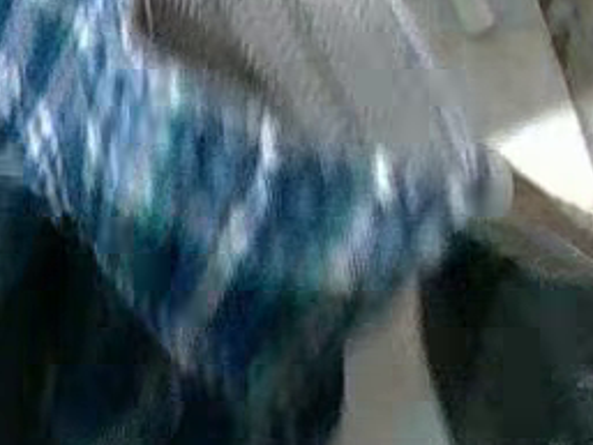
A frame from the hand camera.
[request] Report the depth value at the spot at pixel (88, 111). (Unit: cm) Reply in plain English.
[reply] From where the picture was taken, the spot at pixel (88, 111) is about 8.6 cm away.
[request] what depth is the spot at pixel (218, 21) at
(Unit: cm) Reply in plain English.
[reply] The distance from the camera to the spot at pixel (218, 21) is 9.5 cm.
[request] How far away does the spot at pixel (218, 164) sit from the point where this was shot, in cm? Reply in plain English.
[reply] From the lens, the spot at pixel (218, 164) is about 7.7 cm away.
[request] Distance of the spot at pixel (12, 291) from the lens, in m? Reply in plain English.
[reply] Seen from the camera, the spot at pixel (12, 291) lies at a depth of 0.071 m.
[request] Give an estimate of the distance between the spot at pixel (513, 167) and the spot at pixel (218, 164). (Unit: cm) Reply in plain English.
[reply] Measured point to point, the spot at pixel (513, 167) and the spot at pixel (218, 164) are 68.6 cm apart.
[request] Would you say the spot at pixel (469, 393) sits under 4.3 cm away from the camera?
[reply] no
